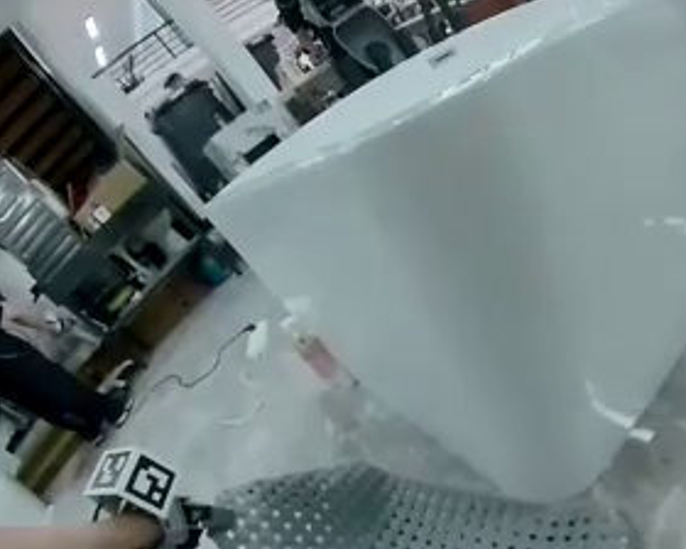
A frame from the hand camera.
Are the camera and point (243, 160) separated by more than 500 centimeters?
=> no
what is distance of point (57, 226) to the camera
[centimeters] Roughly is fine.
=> 258 centimeters
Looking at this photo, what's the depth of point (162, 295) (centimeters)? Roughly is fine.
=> 279 centimeters
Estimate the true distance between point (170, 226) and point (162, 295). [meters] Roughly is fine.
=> 0.61 meters
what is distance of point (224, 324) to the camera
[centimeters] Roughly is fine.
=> 203 centimeters
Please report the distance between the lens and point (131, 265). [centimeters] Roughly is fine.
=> 261 centimeters
